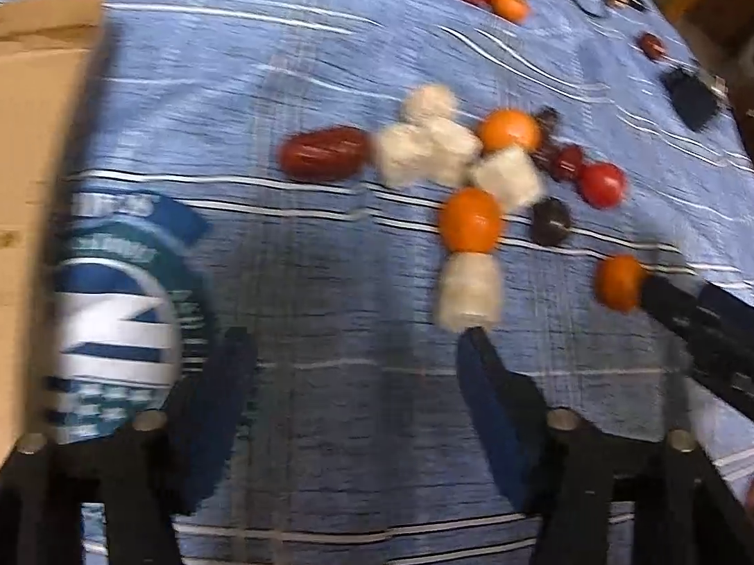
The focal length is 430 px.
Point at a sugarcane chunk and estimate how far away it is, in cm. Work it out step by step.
Location: (468, 291)
Edges: (436, 293), (503, 293)
Size in the image = 503 - 436 = 67 px
True size ≈ 2.9 cm
Distance from the camera = focal length · true size / size in the image = 430 · 2.9 / 67 = 18.6 cm
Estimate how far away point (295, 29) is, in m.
0.254
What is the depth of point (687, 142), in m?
0.334
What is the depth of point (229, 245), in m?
0.179
